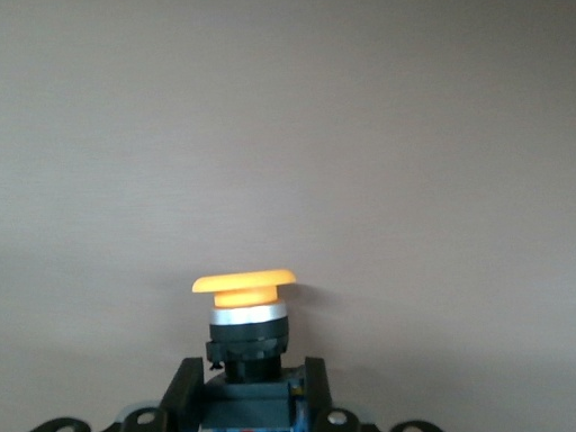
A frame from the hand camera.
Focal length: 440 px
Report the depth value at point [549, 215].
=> 20.5 cm
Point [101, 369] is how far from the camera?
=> 20.1 cm
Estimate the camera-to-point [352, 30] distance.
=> 22.6 cm
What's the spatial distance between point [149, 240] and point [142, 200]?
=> 2.0 cm
